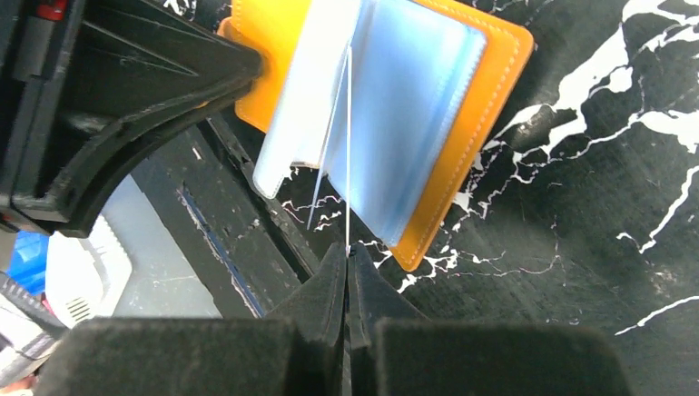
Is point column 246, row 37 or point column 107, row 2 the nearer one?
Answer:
Point column 107, row 2.
